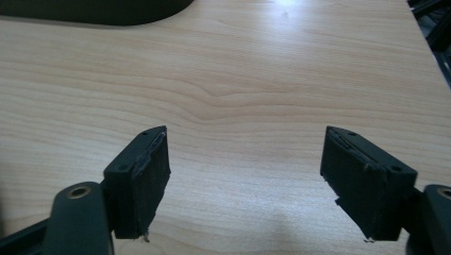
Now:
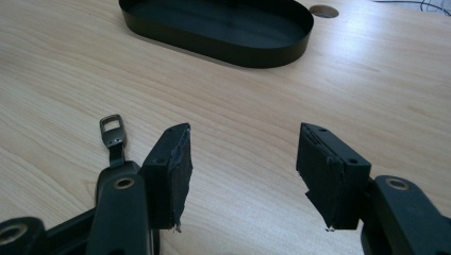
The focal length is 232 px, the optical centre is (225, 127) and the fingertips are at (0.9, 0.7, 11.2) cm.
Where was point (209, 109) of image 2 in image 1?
[81, 78]
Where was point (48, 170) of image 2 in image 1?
out of view
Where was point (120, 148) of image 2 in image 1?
out of view
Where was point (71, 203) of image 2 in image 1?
out of view
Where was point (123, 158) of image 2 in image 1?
out of view
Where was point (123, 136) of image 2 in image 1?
out of view
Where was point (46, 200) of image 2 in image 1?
out of view
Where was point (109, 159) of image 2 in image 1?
out of view
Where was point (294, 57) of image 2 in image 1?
[183, 5]
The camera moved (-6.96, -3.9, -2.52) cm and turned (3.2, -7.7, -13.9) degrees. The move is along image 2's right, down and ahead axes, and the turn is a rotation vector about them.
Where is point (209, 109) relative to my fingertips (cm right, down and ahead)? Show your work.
Match in image 1: (81, 78)
Lens distortion: small
Without the rotation = (81, 78) rotated by (-3.2, 7.7, 13.9) degrees = (135, 67)
Shift in x = 135 - 209 = -74 px
Pixels from centre = 135 - 225 = -90 px
Depth = (focal length × move right - pixels from centre × move ahead) / shift = (232 × (-6.96) - (-90) × (-2.52)) / (-74) = (-1614.72 - 226.8) / (-74) = -1841.52 / (-74) = 24.9 cm
Right of the camera = (x - centre x) × depth / focal length = (209 - 225) × 24.9 / 232 = -1.7 cm
Down from the camera = (y - centre y) × depth / focal length = (109 - 127) × 24.9 / 232 = -1.9 cm
From the fingertips = (right, down, depth) - fingertips = (-1.7, -1.9, 24.9) - (0.9, 0.7, 11.2) = (-2.6, -2.6, 13.7) cm
Between the fingers? no
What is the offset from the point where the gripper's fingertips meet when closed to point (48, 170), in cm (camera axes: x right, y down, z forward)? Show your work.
Match in image 1: out of view, so can't triangulate
Depth by eye ≈ 20.1 cm
Right of the camera ≈ -15.5 cm
Down from the camera ≈ 3.8 cm
From the fingertips = (right, down, depth) - fingertips = (-15.5, 3.8, 20.1) - (0.9, 0.7, 11.2) = (-16.4, 3.1, 8.9) cm
Between the fingers? no
